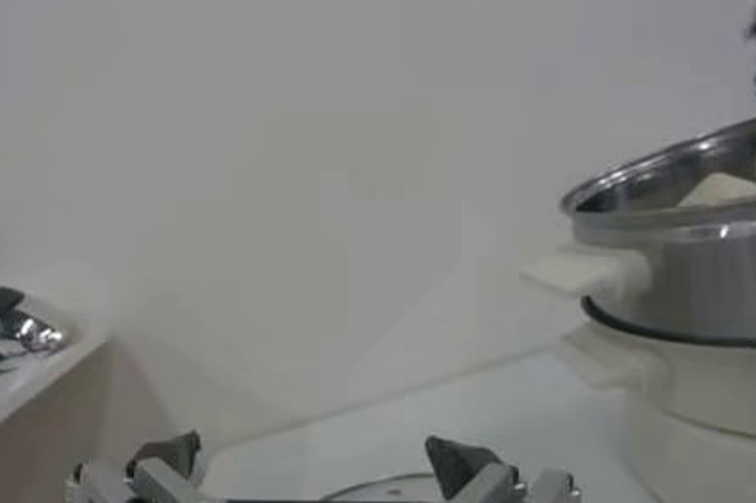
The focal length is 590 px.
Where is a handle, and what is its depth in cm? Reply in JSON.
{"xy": [582, 272], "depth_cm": 32.7}
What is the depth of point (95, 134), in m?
0.705
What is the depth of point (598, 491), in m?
0.455
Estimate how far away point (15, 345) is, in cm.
69.5
